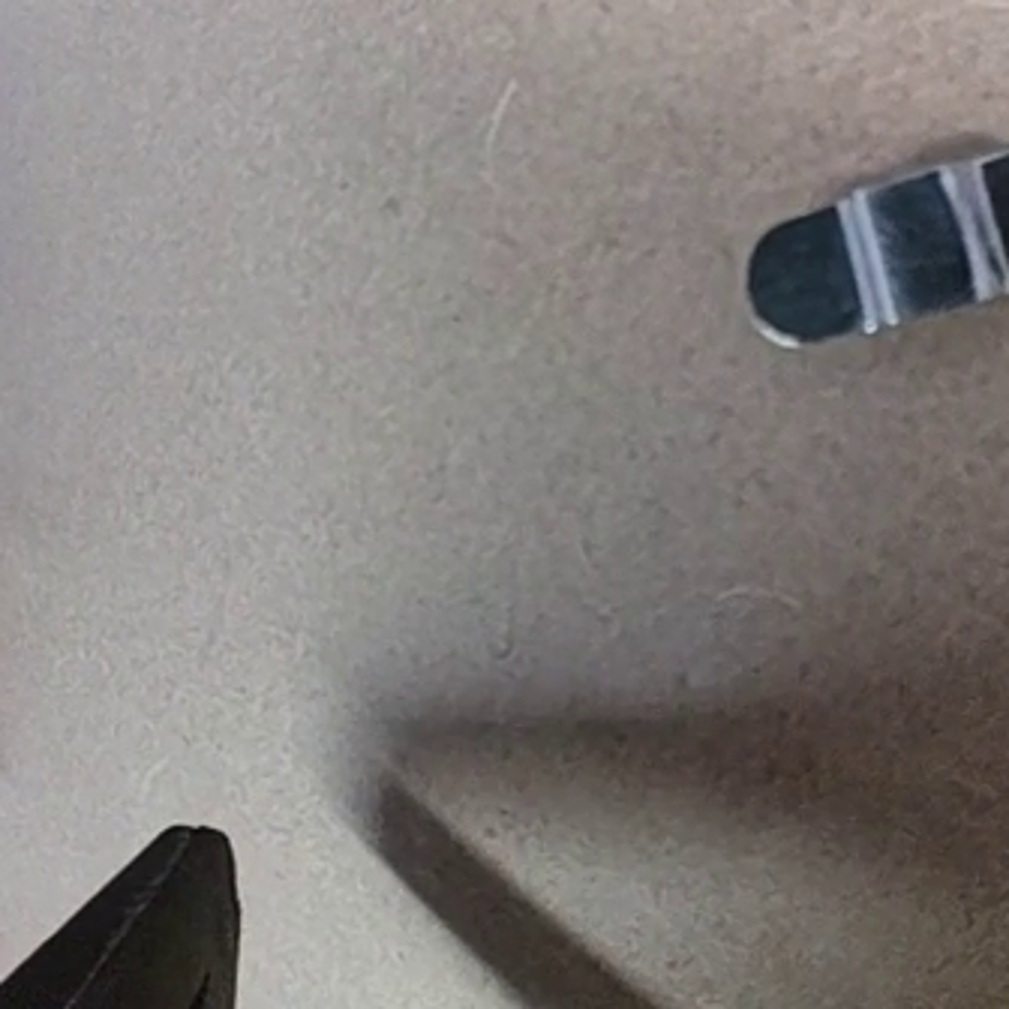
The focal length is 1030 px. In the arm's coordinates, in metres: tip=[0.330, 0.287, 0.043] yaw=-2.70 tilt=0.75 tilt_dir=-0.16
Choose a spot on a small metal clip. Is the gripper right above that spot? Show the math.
Small metal clip: at (968, 232)
Spot straight below the gripper: (619, 835)
Error right in the image ≈ 0.035 m
Error up in the image ≈ 0.063 m
Image right, in the arm's axes = (cos(yaw), sin(yaw)) = (cos(-2.70), sin(-2.70)) = (-0.904, -0.427)
Image up, in the arm's axes = (-sin(yaw), cos(yaw)) = (0.427, -0.904)
Move = error right × image right + error up × image up = 0.035 × (-0.904, -0.427) + 0.063 × (0.427, -0.904) = (-0.005, -0.072) m
New position = tip + move = (0.330, 0.287) + (-0.005, -0.072) = (0.325, 0.215) m
Distance to move = √((-0.005)² + (-0.072)²) = 0.072 m
Lined up (within 0.02 m)? 0.072 ≥ 0.02, so no
